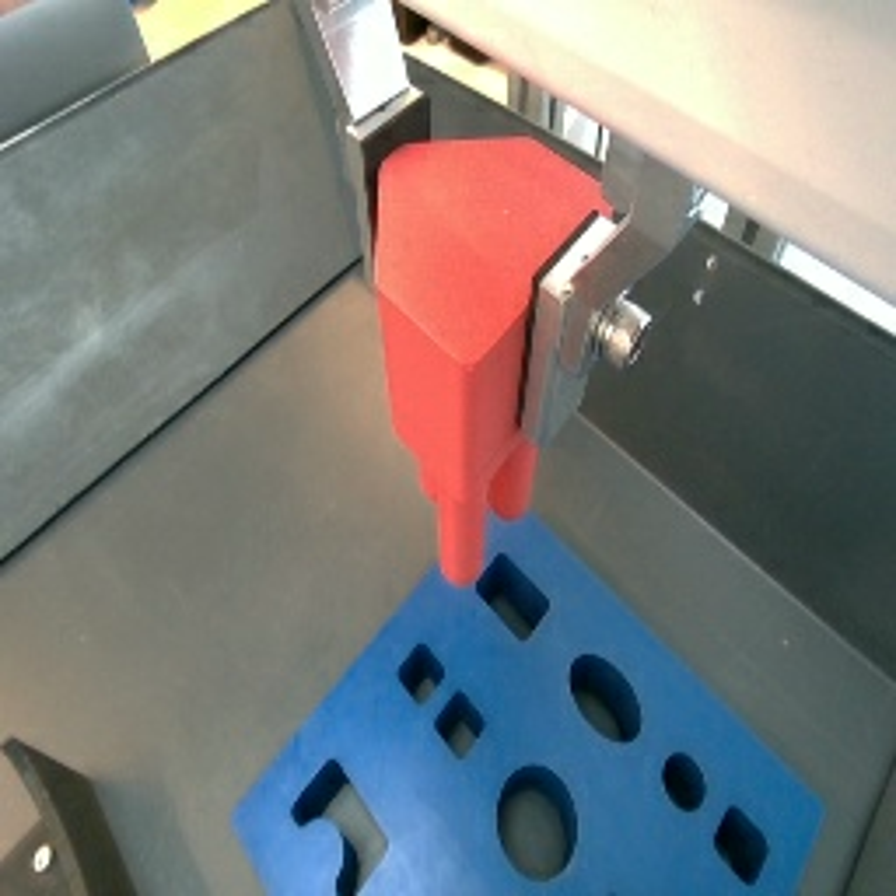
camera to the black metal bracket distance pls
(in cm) 29.1
